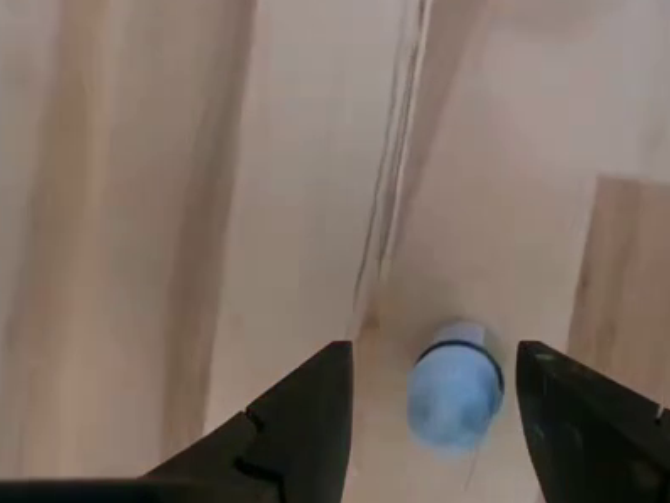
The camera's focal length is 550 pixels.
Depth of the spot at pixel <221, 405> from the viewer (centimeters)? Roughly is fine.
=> It's 15 centimeters away.
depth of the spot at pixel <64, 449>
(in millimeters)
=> It's 170 millimeters away.
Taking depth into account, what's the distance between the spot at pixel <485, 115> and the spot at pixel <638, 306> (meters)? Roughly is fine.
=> It's about 0.06 meters.
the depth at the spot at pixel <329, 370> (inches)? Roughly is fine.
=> The spot at pixel <329, 370> sits about 4 inches away.
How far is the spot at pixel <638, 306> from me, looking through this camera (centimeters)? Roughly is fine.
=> Its depth is about 12 centimeters.
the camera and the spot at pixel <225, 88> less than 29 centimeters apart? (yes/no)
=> Yes.
